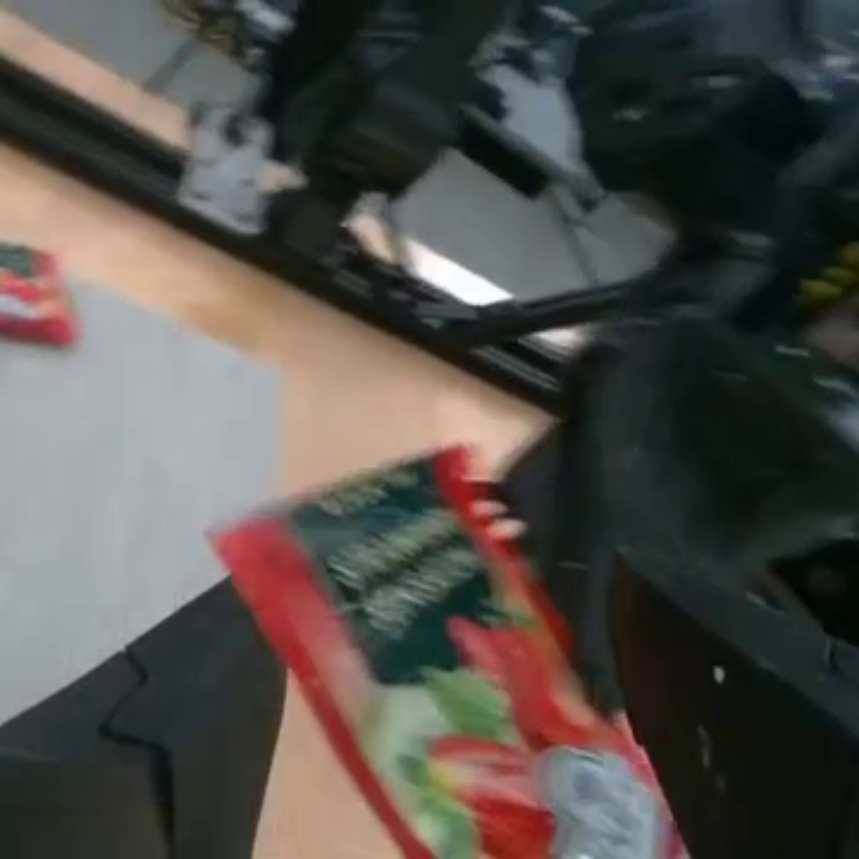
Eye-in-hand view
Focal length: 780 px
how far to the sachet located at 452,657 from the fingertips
1.2 cm.
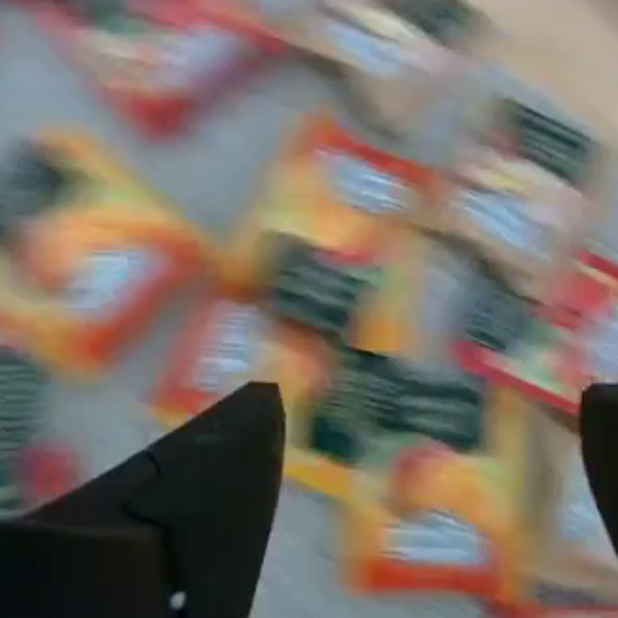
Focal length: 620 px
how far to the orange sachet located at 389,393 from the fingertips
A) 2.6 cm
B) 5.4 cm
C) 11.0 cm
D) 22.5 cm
C
